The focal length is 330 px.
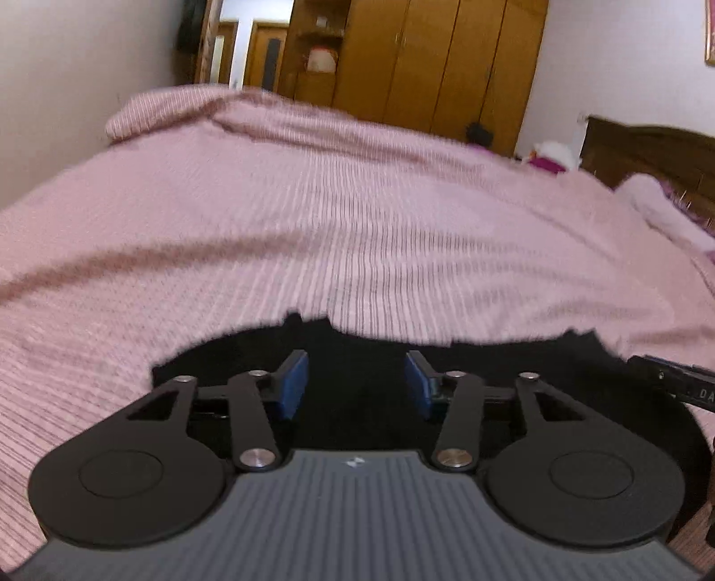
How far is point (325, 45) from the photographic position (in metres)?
2.345

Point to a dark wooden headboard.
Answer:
(648,151)

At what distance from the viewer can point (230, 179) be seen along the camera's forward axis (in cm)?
48.3

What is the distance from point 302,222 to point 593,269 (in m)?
0.503

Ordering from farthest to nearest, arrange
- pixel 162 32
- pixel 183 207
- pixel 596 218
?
pixel 162 32
pixel 596 218
pixel 183 207

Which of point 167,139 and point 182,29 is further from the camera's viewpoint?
point 182,29

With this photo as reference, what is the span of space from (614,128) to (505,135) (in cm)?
127.2

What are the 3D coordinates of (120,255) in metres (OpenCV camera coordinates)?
(-0.220, -0.026, 0.256)

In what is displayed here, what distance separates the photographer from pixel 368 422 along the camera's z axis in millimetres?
190

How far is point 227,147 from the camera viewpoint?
645mm

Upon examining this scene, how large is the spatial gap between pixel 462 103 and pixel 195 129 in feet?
7.923

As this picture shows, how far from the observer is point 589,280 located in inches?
17.53

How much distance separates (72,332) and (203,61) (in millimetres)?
2697

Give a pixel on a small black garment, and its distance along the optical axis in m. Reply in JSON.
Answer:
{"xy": [357, 352], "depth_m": 0.243}

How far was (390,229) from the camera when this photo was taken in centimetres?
40.8

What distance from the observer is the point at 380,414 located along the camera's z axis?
7.79 inches

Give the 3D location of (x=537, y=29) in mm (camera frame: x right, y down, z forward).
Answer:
(1596, -2248, 2008)

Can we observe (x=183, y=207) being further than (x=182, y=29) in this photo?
No

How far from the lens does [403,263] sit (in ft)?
1.204

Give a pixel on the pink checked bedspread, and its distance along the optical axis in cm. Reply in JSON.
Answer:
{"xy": [357, 223], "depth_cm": 40.4}
